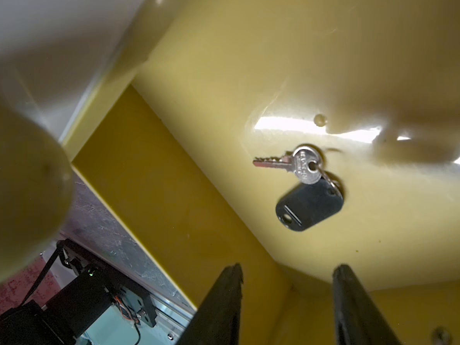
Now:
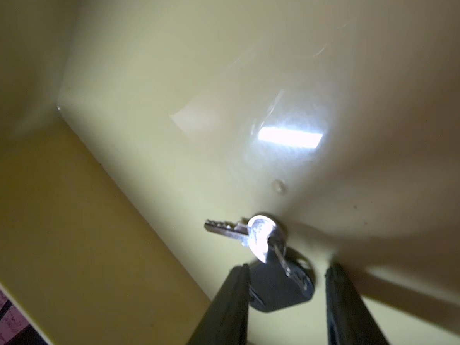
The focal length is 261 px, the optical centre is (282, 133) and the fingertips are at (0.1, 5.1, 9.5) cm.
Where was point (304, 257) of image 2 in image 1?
[336, 178]
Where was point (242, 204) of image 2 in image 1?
[288, 139]
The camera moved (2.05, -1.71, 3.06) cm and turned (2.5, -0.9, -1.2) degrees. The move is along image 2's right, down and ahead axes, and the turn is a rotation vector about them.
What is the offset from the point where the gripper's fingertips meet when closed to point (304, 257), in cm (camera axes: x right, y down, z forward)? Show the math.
Match in image 1: (336, 178)
Lens distortion: small
With the camera's turn undone = (336, 178) rotated by (-2.5, 0.9, 1.2) degrees = (340, 191)
Shift in y = 191 - 257 = -66 px
Pixels from centre = 191 - 133 = 58 px
Depth = (focal length × move down - pixels from centre × move ahead) / shift = (261 × (-1.71) - 58 × 3.06) / (-66) = (-446.31 - 177.48) / (-66) = -623.79 / (-66) = 9.5 cm
Right of the camera ≈ 0.8 cm
Down from the camera ≈ 4.2 cm
Offset = (right, down, depth) - fingertips = (0.8, 4.2, 9.5) - (0.1, 5.1, 9.5) = (0.7, -0.9, 0.0) cm
Between the fingers? yes
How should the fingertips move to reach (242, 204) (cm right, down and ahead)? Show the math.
Match in image 1: (288, 139)
Lens distortion: small
With the camera's turn undone = (288, 139) rotated by (-2.5, 0.9, 1.2) degrees = (292, 151)
Shift in y = 151 - 204 = -53 px
Pixels from centre = 151 - 133 = 18 px
Depth = (focal length × move down - pixels from centre × move ahead) / shift = (261 × (-1.71) - 18 × 3.06) / (-53) = (-446.31 - 55.08) / (-53) = -501.39 / (-53) = 9.5 cm
Right of the camera ≈ -1.5 cm
Down from the camera ≈ 2.4 cm
Offset = (right, down, depth) - fingertips = (-1.5, 2.4, 9.5) - (0.1, 5.1, 9.5) = (-1.6, -2.7, 0.0) cm
Between the fingers? no
